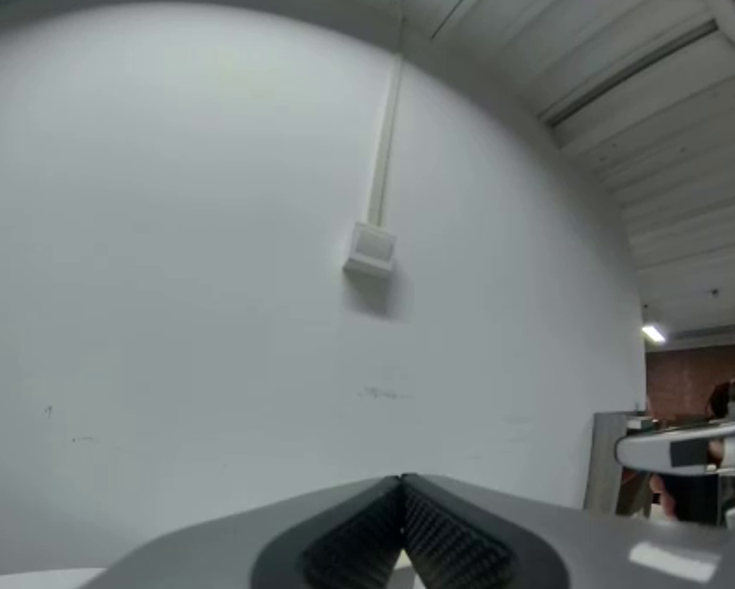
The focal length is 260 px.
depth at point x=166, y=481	0.284 m
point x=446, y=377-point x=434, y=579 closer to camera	point x=434, y=579
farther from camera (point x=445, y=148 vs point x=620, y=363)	point x=620, y=363
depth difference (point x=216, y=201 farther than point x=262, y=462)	0.095 m
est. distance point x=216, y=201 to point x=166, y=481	0.467 m
